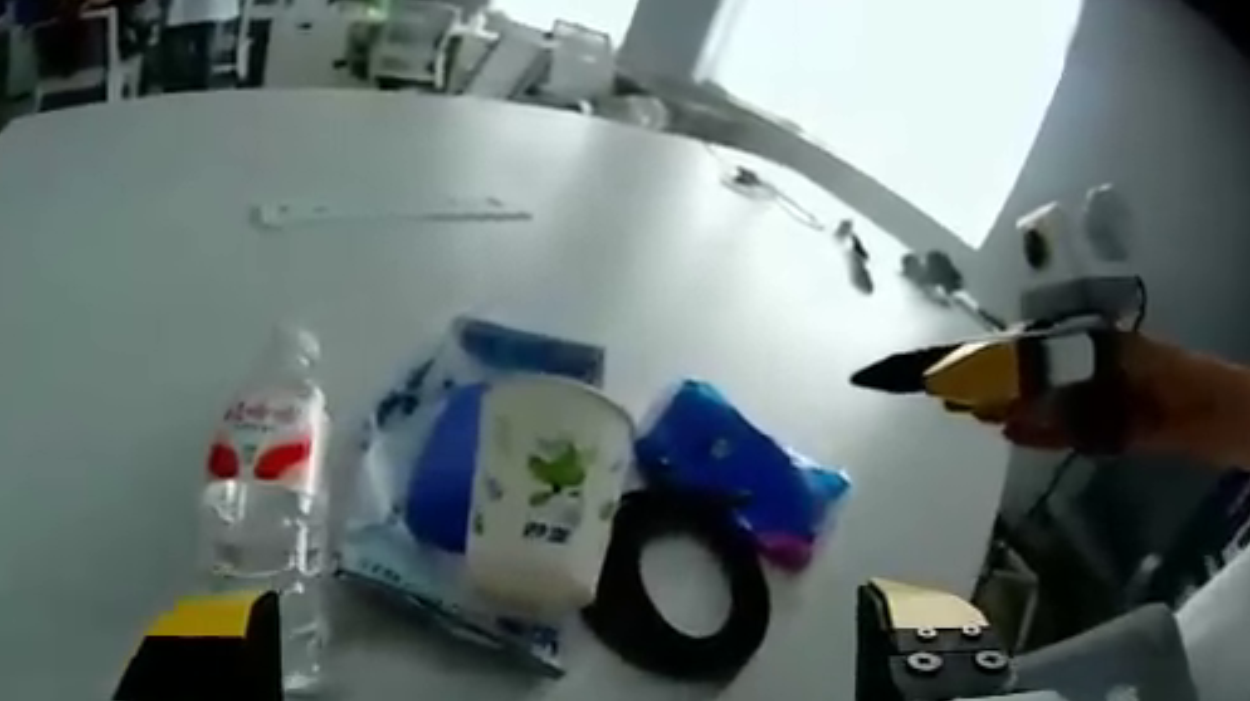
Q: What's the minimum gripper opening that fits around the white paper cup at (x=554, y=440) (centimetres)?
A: 5.5cm
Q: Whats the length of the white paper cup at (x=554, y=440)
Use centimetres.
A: 9.8cm
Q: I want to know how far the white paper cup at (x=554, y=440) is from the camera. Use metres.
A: 0.207m
